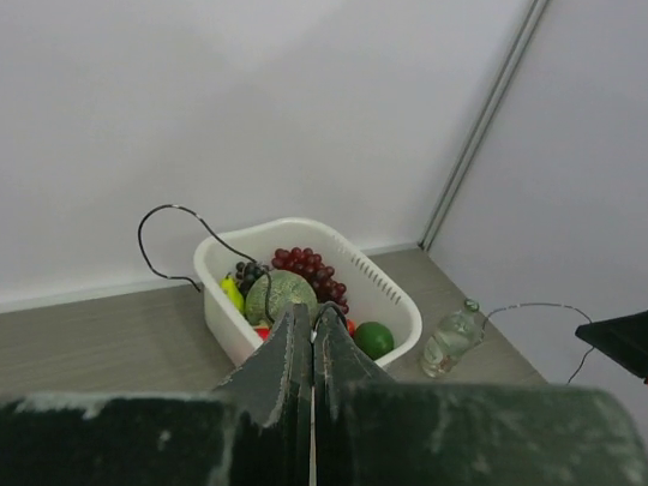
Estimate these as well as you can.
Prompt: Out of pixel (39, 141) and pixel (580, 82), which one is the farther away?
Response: Pixel (580, 82).

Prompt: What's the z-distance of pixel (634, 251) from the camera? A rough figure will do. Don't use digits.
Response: Thirty-one inches.

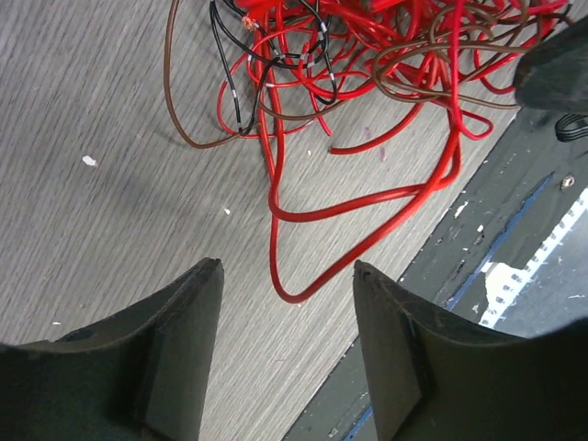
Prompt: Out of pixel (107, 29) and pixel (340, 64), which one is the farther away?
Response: Pixel (340, 64).

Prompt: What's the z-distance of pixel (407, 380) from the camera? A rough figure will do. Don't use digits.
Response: Three inches.

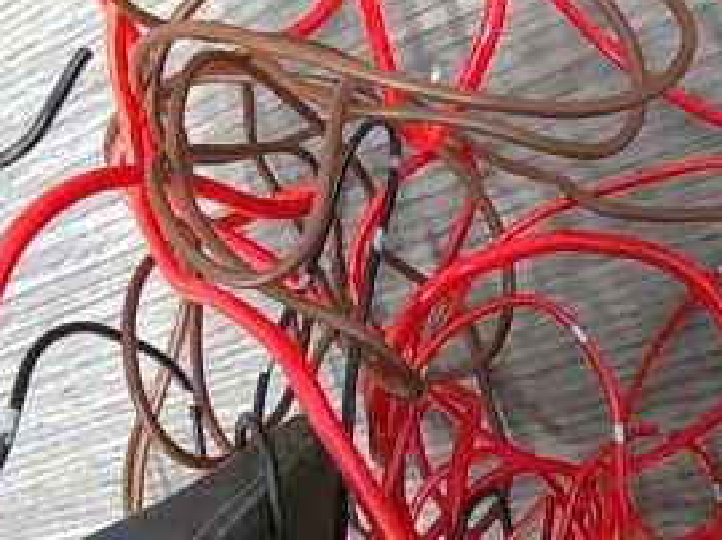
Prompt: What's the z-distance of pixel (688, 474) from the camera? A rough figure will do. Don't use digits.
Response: Six inches.

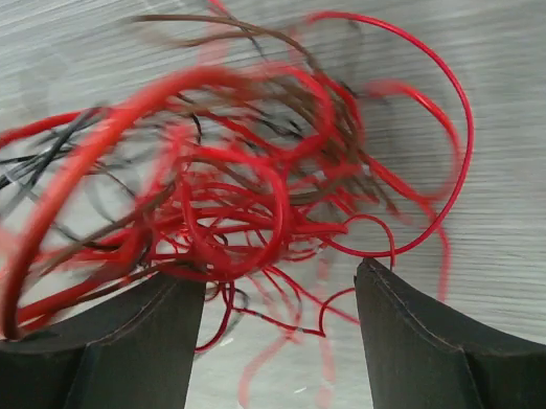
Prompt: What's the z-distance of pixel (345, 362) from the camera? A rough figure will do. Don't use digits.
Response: Eight inches.

